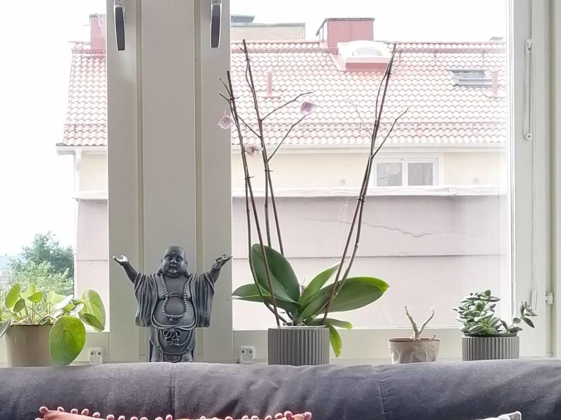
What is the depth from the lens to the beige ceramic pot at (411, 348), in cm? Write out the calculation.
Opposite edges: (389, 349), (439, 346)
Physical size across the line of sight ≈ 10.3 cm
Size in pixels = √((439 − 389)² + (349 − 346)²) = 50 px
Focal length ≈ 1180 px
Depth = focal length × physical size / size in pixels = 1180 × 10.3 / 50 = 243.1 cm
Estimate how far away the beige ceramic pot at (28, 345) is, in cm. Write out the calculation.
Opposite edges: (5, 345), (49, 345)
Physical size across the line of sight ≈ 8.9 cm
Size in pixels = 49 − 5 = 44 px
Depth = focal length × physical size / size in pixels = 1180 × 8.9 / 44 = 238.7 cm
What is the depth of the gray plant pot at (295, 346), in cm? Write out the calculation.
Opposite edges: (267, 346), (331, 346)
Physical size across the line of sight ≈ 12.6 cm
Size in pixels = 331 − 267 = 64 px
Depth = focal length × physical size / size in pixels = 1180 × 12.6 / 64 = 232.3 cm
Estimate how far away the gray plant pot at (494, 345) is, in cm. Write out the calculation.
Opposite edges: (461, 347), (519, 347)
Physical size across the line of sight ≈ 11.7 cm
Size in pixels = 519 − 461 = 58 px
Depth = focal length × physical size / size in pixels = 1180 × 11.7 / 58 = 238.0 cm
